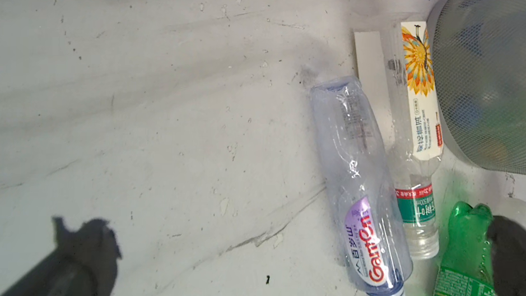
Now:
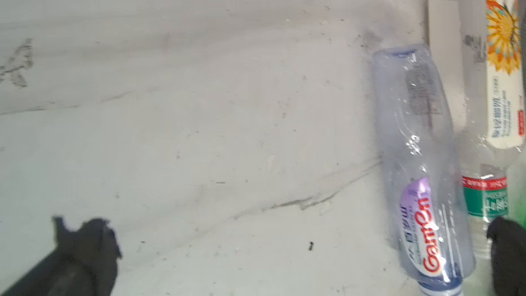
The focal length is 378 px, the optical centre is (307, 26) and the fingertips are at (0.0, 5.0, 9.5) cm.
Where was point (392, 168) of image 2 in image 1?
[336, 192]
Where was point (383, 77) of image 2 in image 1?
[321, 109]
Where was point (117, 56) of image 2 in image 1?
[61, 126]
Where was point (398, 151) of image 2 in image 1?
[339, 176]
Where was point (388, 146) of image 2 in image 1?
[330, 172]
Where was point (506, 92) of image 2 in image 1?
[424, 111]
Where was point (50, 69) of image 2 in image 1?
out of view
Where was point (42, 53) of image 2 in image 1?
out of view
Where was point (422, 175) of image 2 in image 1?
[362, 194]
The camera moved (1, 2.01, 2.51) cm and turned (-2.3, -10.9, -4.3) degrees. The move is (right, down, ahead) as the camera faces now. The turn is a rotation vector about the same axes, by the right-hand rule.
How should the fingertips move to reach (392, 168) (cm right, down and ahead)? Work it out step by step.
In image 1: (336, 192)
Lens distortion: small, but non-square pixels can throw off triangulation
Depth by eye: about 27.8 cm
Right of the camera: about 6.3 cm
Down from the camera: about 9.8 cm
From the fingertips = (right, down, depth) - fingertips = (6.3, 9.8, 27.8) - (0.0, 5.0, 9.5) = (6.3, 4.8, 18.3) cm
Between the fingers? no
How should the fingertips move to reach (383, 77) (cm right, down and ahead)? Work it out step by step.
In image 1: (321, 109)
Lens distortion: small, but non-square pixels can throw off triangulation
Depth by eye: about 29.2 cm
Right of the camera: about 5.9 cm
Down from the camera: about 3.6 cm
From the fingertips = (right, down, depth) - fingertips = (5.9, 3.6, 29.2) - (0.0, 5.0, 9.5) = (5.9, -1.4, 19.7) cm
Between the fingers? no
